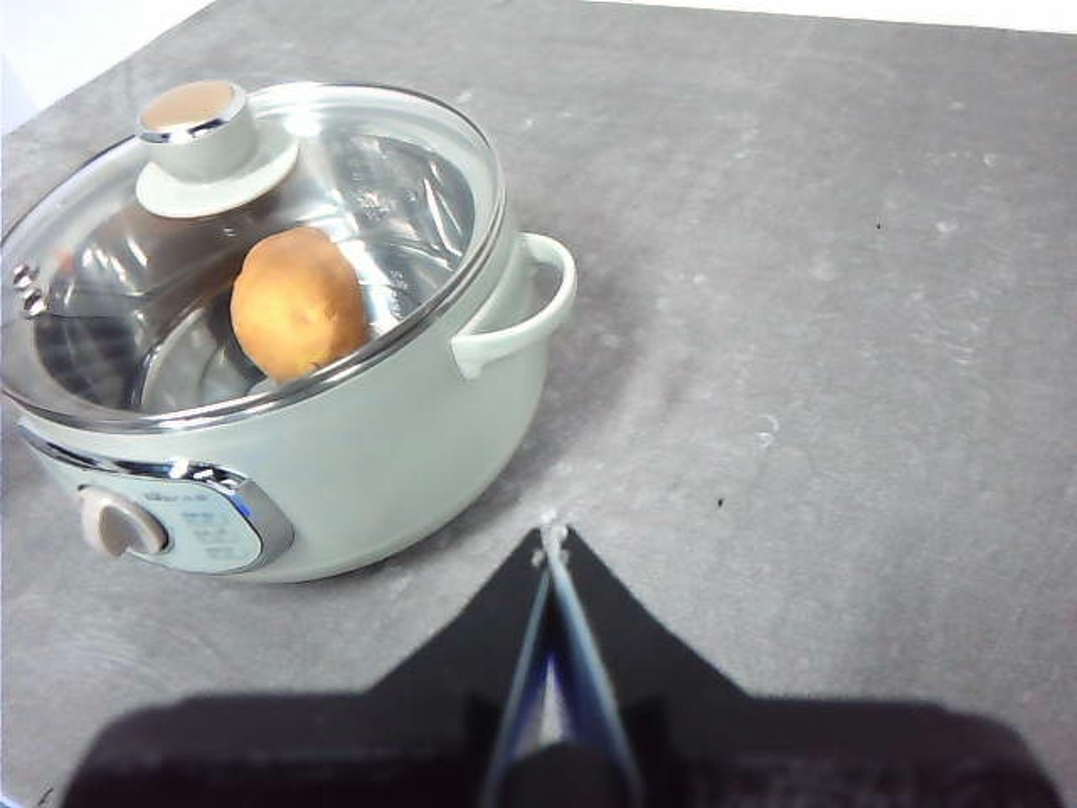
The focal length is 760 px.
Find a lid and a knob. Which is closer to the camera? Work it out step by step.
Lid: pixel (122, 268), depth: about 39.2 cm
Knob: pixel (118, 526), depth: about 30.4 cm
Depths: 30.4 < 39.2
Answer: knob
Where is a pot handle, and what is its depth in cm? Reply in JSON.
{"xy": [473, 349], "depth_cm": 30.4}
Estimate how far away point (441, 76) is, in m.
0.708
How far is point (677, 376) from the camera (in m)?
0.434
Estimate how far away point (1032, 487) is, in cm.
36.0
